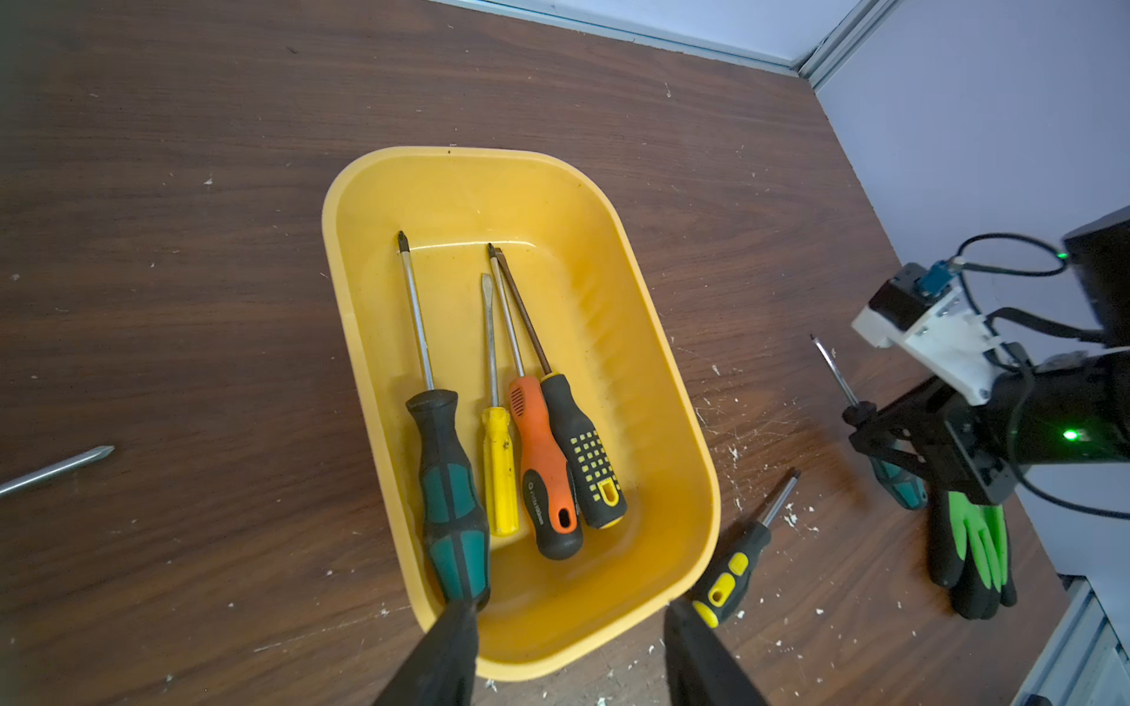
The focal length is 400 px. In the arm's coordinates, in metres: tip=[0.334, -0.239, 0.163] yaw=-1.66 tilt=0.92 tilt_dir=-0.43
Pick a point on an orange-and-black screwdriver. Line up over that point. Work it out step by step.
Orange-and-black screwdriver: pixel (547, 483)
Where the gripper would land: (471, 578)
Offset right in the image ≈ 0.037 m
Offset up in the image ≈ 0.043 m
Image right, in the arm's axes = (cos(yaw), sin(yaw)) = (cos(-1.66), sin(-1.66)) = (-0.089, -0.996)
Image up, in the arm's axes = (-sin(yaw), cos(yaw)) = (0.996, -0.089)
Move = offset right × image right + offset up × image up = 0.037 × (-0.089, -0.996) + 0.043 × (0.996, -0.089) = (0.040, -0.041) m
New position = tip + move = (0.334, -0.239) + (0.040, -0.041) = (0.374, -0.280) m
Length of the move = √(0.040² + (-0.041)²) = 0.057 m
Already lined up (within 0.02 m)? 0.057 ≥ 0.02, so no
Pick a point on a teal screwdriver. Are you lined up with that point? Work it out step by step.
Teal screwdriver: pixel (457, 535)
Where the gripper would land: (471, 578)
Offset right in the image ≈ -0.010 m
Offset up in the image ≈ 0.018 m
Image right, in the arm's axes = (cos(yaw), sin(yaw)) = (cos(-1.66), sin(-1.66)) = (-0.089, -0.996)
Image up, in the arm's axes = (-sin(yaw), cos(yaw)) = (0.996, -0.089)
Move = offset right × image right + offset up × image up = -0.010 × (-0.089, -0.996) + 0.018 × (0.996, -0.089) = (0.019, 0.008) m
New position = tip + move = (0.334, -0.239) + (0.019, 0.008) = (0.353, -0.231) m
Length of the move = √(0.019² + 0.008²) = 0.021 m
Lined up (within 0.02 m)? 0.021 ≥ 0.02, so no
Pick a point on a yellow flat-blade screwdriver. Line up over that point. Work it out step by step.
Yellow flat-blade screwdriver: pixel (500, 481)
Where the gripper would land: (471, 578)
Offset right in the image ≈ 0.014 m
Offset up in the image ≈ 0.045 m
Image right, in the arm's axes = (cos(yaw), sin(yaw)) = (cos(-1.66), sin(-1.66)) = (-0.089, -0.996)
Image up, in the arm's axes = (-sin(yaw), cos(yaw)) = (0.996, -0.089)
Move = offset right × image right + offset up × image up = 0.014 × (-0.089, -0.996) + 0.045 × (0.996, -0.089) = (0.044, -0.018) m
New position = tip + move = (0.334, -0.239) + (0.044, -0.018) = (0.378, -0.257) m
Length of the move = √(0.044² + (-0.018)²) = 0.048 m
Already lined up (within 0.02 m)? 0.048 ≥ 0.02, so no
